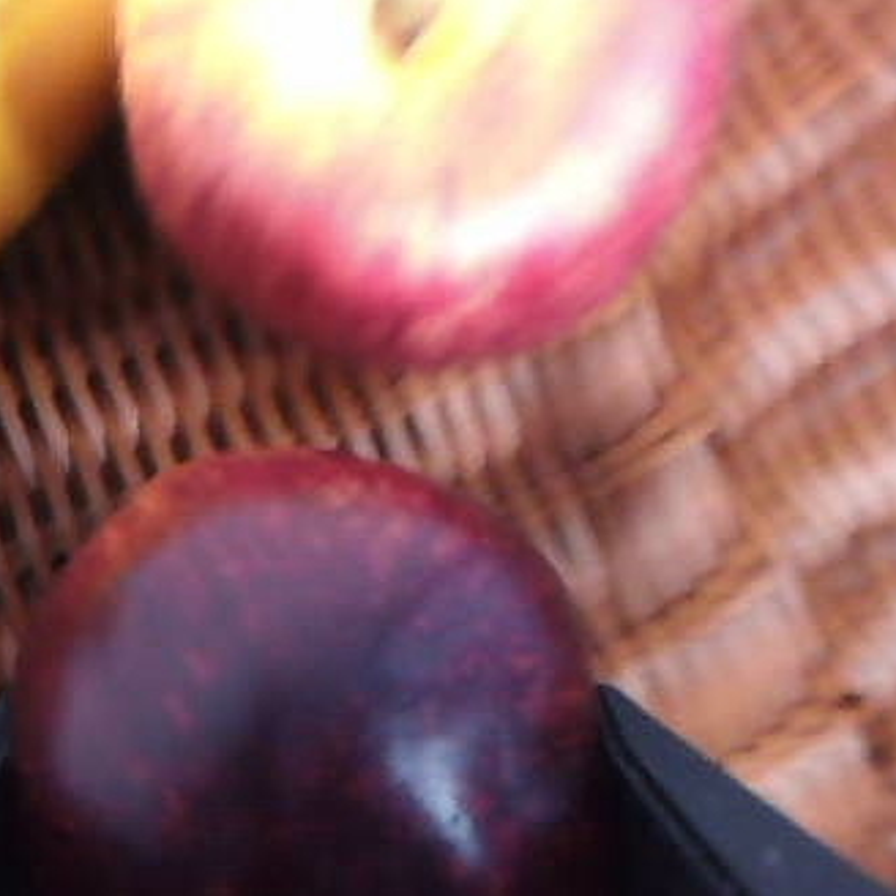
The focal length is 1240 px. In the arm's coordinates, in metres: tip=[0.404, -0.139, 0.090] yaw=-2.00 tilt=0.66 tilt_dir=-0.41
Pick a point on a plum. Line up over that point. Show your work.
Plum: pixel (307, 771)
Where the gripper would land: (323, 728)
Gap right in the picture ≈ -0.001 m
Gap up in the picture ≈ -0.005 m
Picture right, in the arm's axes = (cos(yaw), sin(yaw)) = (cos(-2.00), sin(-2.00)) = (-0.416, -0.909)
Picture up, in the arm's axes = (-sin(yaw), cos(yaw)) = (0.909, -0.416)
Move = gap right · picture right + gap up · picture up = -0.001 · (-0.416, -0.909) + (-0.005) · (0.909, -0.416) = (-0.004, 0.003) m
New position = tip + move = (0.404, -0.139) + (-0.004, 0.003) = (0.400, -0.136) m
Length of the move = √((-0.004)² + 0.003²) = 0.005 m
Lined up before moving (within 0.02 m)? 0.005 < 0.02, so yes
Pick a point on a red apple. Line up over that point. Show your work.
Red apple: pixel (416, 47)
Where the gripper would land: (323, 728)
Gap right in the picture ≈ 0.010 m
Gap up in the picture ≈ 0.066 m
Picture right, in the arm's axes = (cos(yaw), sin(yaw)) = (cos(-2.00), sin(-2.00)) = (-0.416, -0.909)
Picture up, in the arm's axes = (-sin(yaw), cos(yaw)) = (0.909, -0.416)
Move = gap right · picture right + gap up · picture up = 0.010 · (-0.416, -0.909) + 0.066 · (0.909, -0.416) = (0.056, -0.037) m
New position = tip + move = (0.404, -0.139) + (0.056, -0.037) = (0.460, -0.176) m
Length of the move = √(0.056² + (-0.037)²) = 0.067 m
Lined up before moving (within 0.02 m)? 0.067 ≥ 0.02, so no
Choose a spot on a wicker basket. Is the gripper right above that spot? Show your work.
Wicker basket: pixel (840, 457)
Where the gripper would land: (323, 728)
Gap right in the picture ≈ 0.068 m
Gap up in the picture ≈ 0.037 m
Picture right, in the arm's axes = (cos(yaw), sin(yaw)) = (cos(-2.00), sin(-2.00)) = (-0.416, -0.909)
Picture up, in the arm's axes = (-sin(yaw), cos(yaw)) = (0.909, -0.416)
Move = gap right · picture right + gap up · picture up = 0.068 · (-0.416, -0.909) + 0.037 · (0.909, -0.416) = (0.005, -0.077) m
New position = tip + move = (0.404, -0.139) + (0.005, -0.077) = (0.409, -0.216) m
Length of the move = √(0.005² + (-0.077)²) = 0.077 m
Lined up (within 0.02 m)? 0.077 ≥ 0.02, so no
